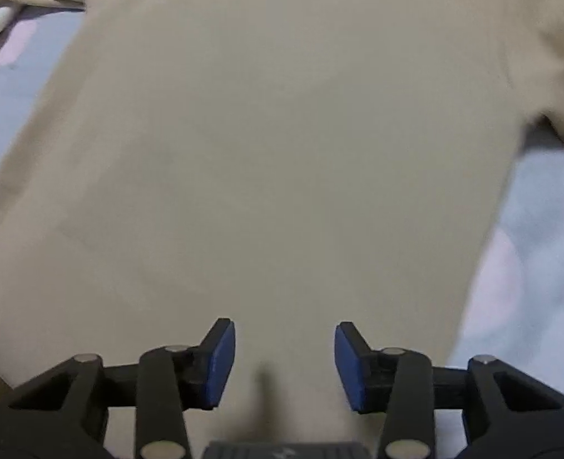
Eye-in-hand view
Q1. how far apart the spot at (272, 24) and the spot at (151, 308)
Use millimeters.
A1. 215 mm

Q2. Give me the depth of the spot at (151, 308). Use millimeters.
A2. 235 mm

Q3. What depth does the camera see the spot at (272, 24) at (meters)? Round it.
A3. 0.28 m

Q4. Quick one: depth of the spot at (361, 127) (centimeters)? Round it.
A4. 25 cm

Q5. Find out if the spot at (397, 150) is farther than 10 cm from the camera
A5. yes

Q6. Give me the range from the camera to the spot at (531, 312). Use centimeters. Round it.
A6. 20 cm

